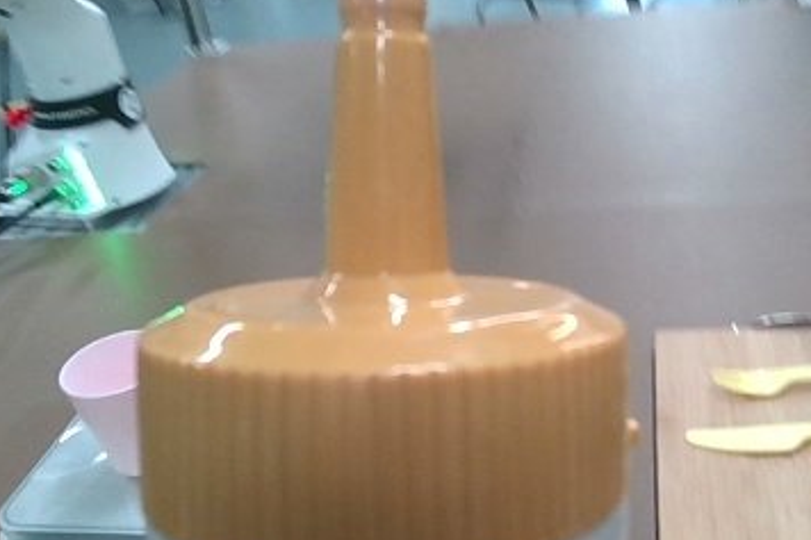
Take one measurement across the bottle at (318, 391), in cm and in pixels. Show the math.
True size ≈ 4.8 cm
Edges: (140, 391), (625, 391)
Size in the image = 625 - 140 = 485 px
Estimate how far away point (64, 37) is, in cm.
100.3
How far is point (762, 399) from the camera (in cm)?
63.9
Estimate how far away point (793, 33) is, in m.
1.37
